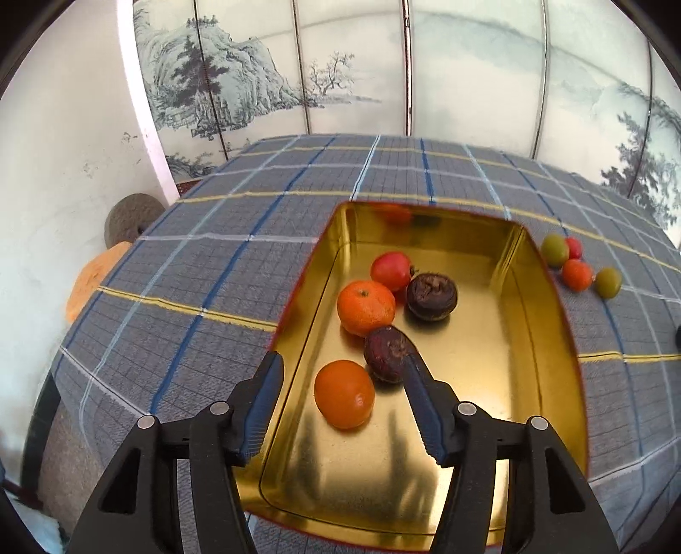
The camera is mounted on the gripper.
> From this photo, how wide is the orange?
Roughly 3.3 cm.
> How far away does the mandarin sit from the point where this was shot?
Roughly 16.6 cm.
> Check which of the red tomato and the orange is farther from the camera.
The red tomato.
